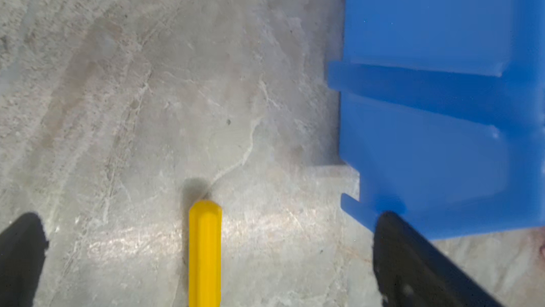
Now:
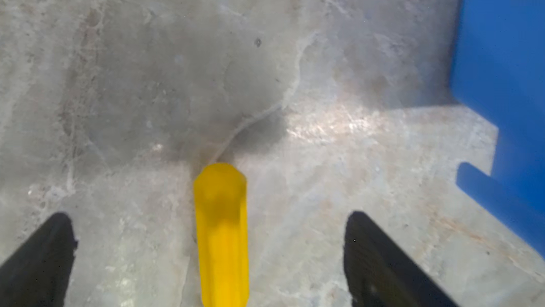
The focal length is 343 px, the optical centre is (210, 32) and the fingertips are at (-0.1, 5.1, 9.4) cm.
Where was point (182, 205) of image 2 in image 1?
[177, 233]
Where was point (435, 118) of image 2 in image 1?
[333, 173]
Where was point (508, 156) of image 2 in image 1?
[367, 190]
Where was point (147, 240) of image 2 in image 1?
[152, 261]
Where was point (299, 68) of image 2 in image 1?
[252, 138]
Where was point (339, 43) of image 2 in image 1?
[274, 123]
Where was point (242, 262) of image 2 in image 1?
[218, 269]
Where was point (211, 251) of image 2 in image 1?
[199, 260]
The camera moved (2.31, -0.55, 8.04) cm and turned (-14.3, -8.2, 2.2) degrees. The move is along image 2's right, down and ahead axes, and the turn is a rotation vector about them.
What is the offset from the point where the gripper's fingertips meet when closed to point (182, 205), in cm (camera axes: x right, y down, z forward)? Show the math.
In image 1: (177, 233)
Lens distortion: small, but non-square pixels can throw off triangulation
Depth ≈ 12.3 cm
Right of the camera ≈ -1.0 cm
Down from the camera ≈ 5.8 cm
From the fingertips = (right, down, depth) - fingertips = (-1.0, 5.8, 12.3) - (-0.1, 5.1, 9.4) = (-0.9, 0.7, 2.9) cm
Would closing now pinch that exact spot? no
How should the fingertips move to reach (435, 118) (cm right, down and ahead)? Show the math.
In image 1: (333, 173)
Lens distortion: small
Without the rotation = (333, 173) rotated by (14.3, 8.2, -2.2) degrees = (385, 80)
Shift in x = 385 - 435 = -50 px
Pixels from centre = 385 - 210 = 175 px
Depth = (focal length · move right - pixels from centre · move ahead) / shift = (343 · 2.31 - 175 · 8.04) / (-50) = (792.33 - 1407) / (-50) = -614.67 / (-50) = 12.3 cm
Right of the camera ≈ 8.1 cm
Down from the camera ≈ 2.9 cm
From the fingertips = (right, down, depth) - fingertips = (8.1, 2.9, 12.3) - (-0.1, 5.1, 9.4) = (8.2, -2.2, 2.9) cm
Would closing now pinch that exact spot? no
